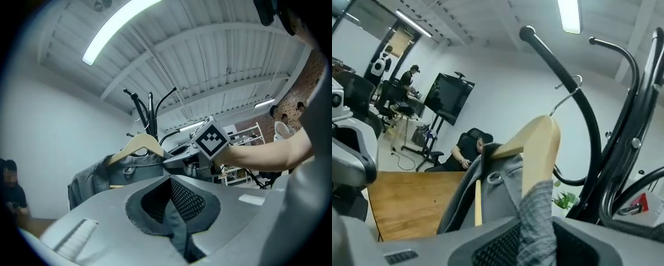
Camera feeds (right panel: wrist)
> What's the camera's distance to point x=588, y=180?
11.5 centimeters
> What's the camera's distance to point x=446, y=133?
257.7 centimeters
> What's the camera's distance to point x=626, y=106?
11.8 centimeters
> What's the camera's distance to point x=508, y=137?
178.8 centimeters
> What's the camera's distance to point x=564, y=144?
136.2 centimeters
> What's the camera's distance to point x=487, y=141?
157.6 centimeters
